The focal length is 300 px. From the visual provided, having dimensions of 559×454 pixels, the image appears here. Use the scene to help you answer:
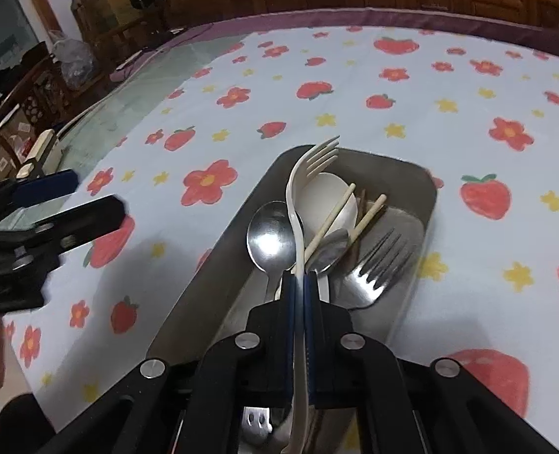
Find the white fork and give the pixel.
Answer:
[299, 242]

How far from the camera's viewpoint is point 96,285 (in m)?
0.280

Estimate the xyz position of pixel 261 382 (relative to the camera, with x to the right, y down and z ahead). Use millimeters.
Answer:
(-5, 40, 71)

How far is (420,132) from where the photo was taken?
0.282 metres

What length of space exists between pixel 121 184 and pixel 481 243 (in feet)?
1.389

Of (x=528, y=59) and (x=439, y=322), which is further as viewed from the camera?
(x=528, y=59)

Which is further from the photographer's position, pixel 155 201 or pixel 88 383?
pixel 155 201

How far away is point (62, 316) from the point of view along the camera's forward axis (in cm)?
26.7

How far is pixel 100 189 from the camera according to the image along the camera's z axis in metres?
0.390

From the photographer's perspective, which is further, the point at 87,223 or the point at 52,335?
the point at 52,335

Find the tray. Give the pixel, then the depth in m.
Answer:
(419, 190), 0.197 m

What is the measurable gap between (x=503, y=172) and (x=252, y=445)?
12.02 inches

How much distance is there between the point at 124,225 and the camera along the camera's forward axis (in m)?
0.323

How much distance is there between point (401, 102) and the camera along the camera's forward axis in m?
0.320

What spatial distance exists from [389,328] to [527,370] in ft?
0.350

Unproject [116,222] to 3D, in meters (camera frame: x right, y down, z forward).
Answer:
(-0.085, -0.001, 0.142)

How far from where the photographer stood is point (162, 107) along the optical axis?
0.493 m

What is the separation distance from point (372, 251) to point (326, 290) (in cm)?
4.3

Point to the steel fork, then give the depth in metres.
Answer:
(379,264), 0.200 metres

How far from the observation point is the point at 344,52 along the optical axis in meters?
0.439
